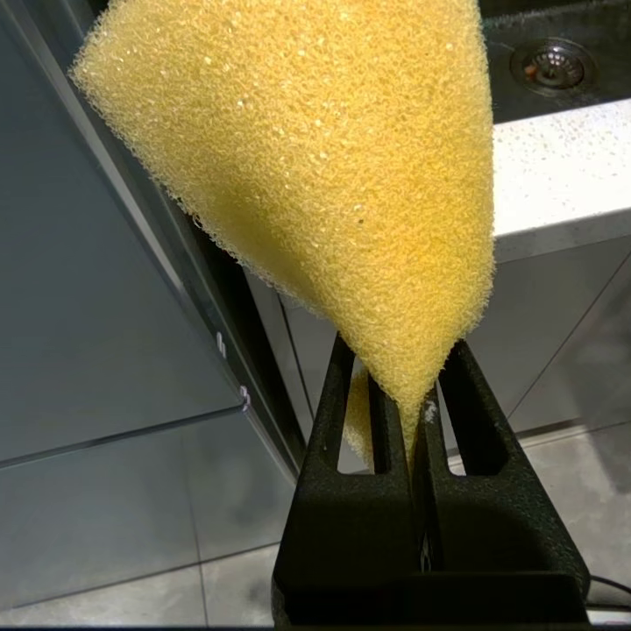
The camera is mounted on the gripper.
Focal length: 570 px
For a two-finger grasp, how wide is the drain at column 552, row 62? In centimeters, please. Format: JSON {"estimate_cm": 11.2}
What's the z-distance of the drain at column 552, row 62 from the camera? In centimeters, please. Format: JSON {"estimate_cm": 78.8}
